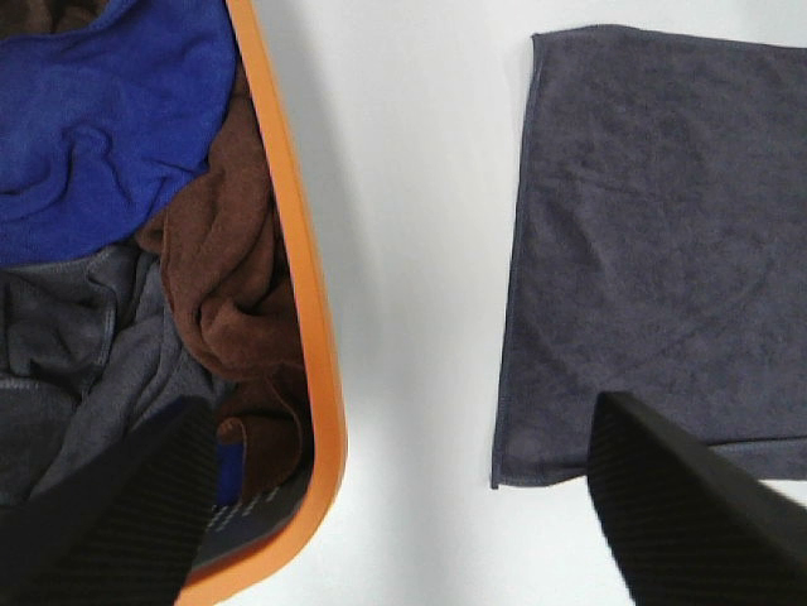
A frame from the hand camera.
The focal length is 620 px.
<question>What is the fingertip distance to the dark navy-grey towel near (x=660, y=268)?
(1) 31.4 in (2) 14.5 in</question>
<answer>2</answer>
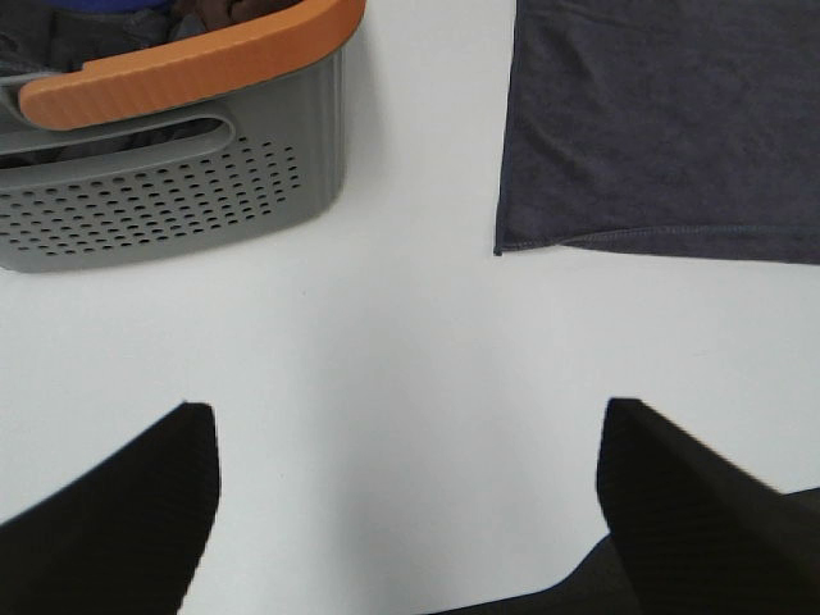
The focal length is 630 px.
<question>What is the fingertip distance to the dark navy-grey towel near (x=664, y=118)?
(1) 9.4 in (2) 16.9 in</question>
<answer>2</answer>
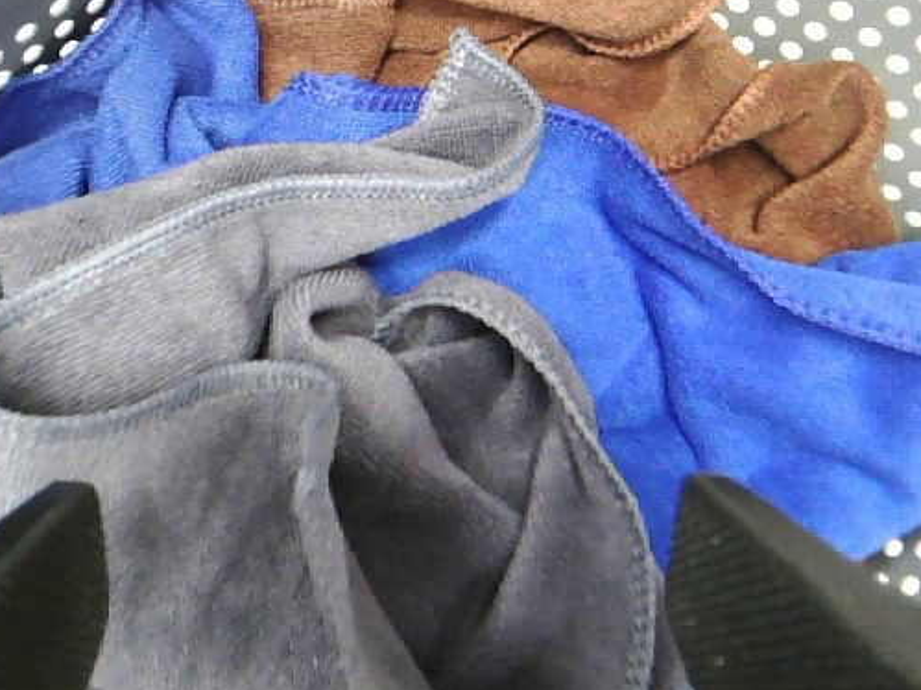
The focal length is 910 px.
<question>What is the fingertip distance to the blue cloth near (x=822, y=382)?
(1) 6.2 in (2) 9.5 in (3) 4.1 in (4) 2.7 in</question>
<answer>1</answer>
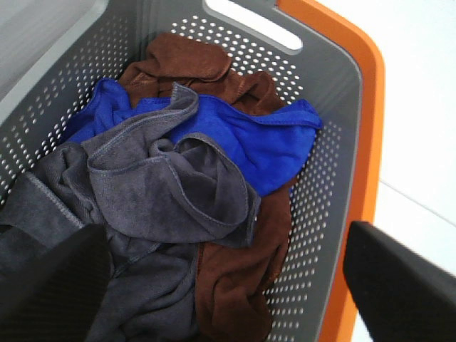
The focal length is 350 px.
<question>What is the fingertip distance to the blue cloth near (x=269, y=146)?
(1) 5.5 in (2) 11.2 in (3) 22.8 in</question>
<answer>2</answer>
